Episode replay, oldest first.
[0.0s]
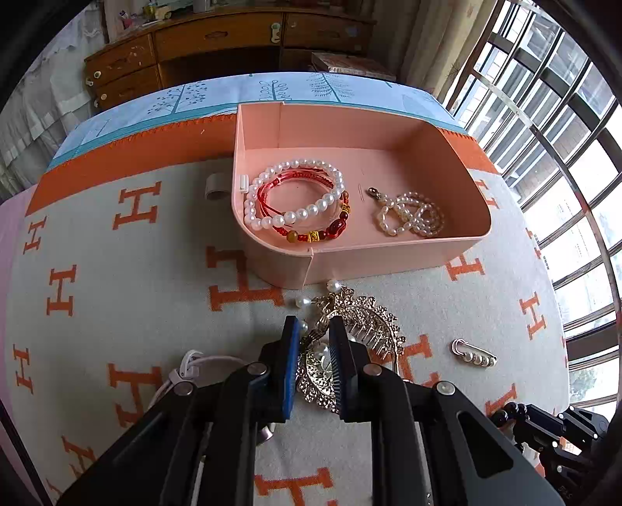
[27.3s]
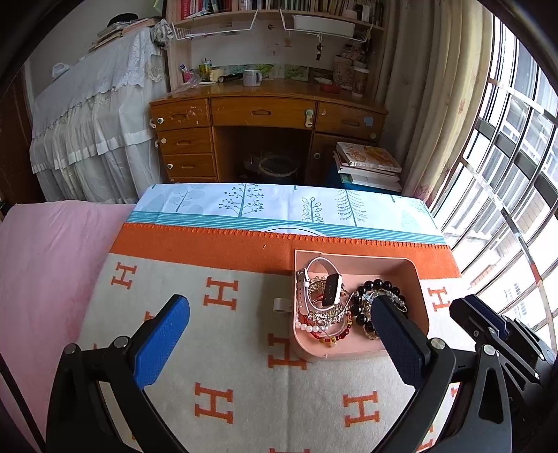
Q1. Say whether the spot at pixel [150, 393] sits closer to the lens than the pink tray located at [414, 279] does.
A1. yes

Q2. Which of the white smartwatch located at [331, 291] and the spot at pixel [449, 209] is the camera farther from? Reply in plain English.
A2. The spot at pixel [449, 209] is more distant.

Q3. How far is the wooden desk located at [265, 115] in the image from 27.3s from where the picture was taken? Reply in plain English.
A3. That's 88.0 cm.

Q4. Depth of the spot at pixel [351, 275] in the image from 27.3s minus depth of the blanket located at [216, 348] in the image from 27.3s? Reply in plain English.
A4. My estimate is 7.3 cm.

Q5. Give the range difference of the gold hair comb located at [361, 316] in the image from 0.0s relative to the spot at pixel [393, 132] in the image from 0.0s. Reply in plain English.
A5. Something like -4.6 cm.

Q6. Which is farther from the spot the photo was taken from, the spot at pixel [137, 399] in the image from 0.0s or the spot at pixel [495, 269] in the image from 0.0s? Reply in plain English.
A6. My answer is the spot at pixel [495, 269] in the image from 0.0s.

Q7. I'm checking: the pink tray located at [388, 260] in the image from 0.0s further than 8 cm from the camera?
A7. yes

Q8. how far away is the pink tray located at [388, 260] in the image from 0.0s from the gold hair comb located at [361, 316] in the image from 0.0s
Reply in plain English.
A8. 3.7 cm

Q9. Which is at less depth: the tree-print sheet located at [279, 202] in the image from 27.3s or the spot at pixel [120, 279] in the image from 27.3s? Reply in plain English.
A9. It's the spot at pixel [120, 279] in the image from 27.3s.

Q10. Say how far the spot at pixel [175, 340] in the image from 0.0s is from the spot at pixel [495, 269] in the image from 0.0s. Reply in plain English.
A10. 26.5 cm or so.

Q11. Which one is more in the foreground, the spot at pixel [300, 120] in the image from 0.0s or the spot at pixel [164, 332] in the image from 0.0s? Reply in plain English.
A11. The spot at pixel [164, 332] in the image from 0.0s is closer to the camera.

